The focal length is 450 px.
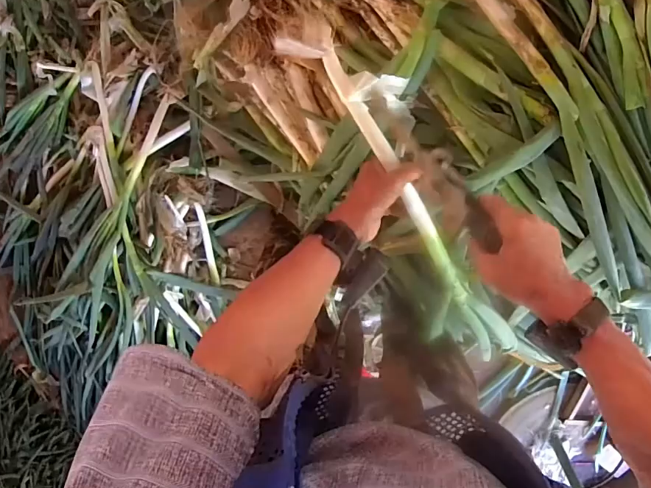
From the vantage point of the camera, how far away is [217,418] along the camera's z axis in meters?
0.273

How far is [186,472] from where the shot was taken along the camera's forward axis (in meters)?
0.223

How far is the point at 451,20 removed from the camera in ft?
1.802

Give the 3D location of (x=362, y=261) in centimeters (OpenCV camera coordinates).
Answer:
(4.1, 1.9, 50.6)

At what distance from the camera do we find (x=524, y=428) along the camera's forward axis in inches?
54.31

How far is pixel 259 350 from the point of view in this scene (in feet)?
1.231

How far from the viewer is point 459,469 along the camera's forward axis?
294mm

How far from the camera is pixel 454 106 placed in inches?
23.09

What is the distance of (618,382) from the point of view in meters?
0.337

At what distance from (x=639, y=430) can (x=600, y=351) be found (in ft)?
0.289

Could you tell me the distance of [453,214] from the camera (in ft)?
1.487

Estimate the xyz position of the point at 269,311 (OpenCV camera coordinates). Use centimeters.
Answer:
(-5.1, 5.9, 39.8)

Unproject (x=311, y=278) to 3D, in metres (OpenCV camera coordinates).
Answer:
(-0.014, 0.034, 0.452)

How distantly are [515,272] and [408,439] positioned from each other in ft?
0.647
